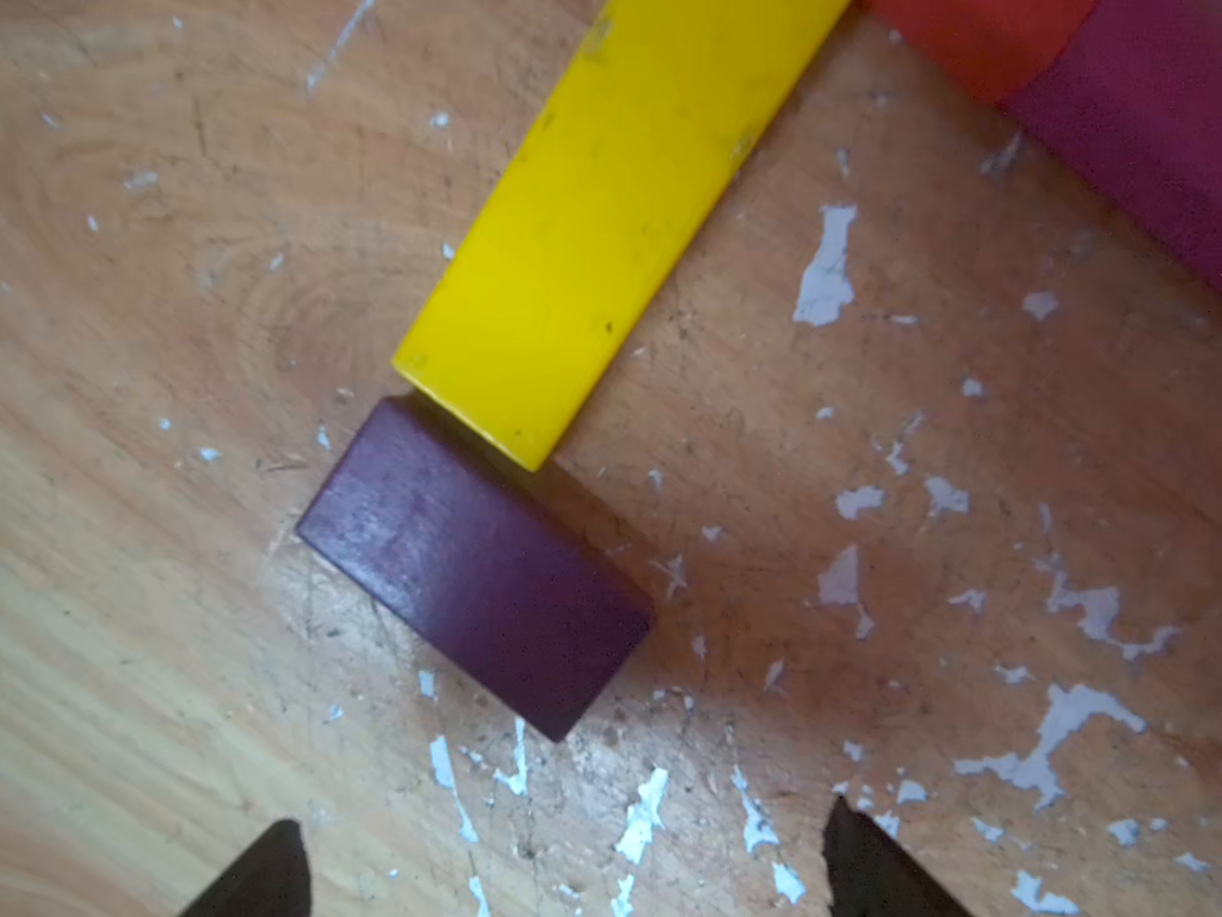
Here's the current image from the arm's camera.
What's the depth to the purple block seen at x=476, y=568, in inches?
Roughly 4 in.
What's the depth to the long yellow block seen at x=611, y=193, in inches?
Roughly 4 in.
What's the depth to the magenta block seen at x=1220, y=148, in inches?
Roughly 4 in.
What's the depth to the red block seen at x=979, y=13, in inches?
Roughly 4 in.
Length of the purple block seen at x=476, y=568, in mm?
Looks like 59 mm.
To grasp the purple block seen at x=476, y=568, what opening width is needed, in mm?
Just about 31 mm.
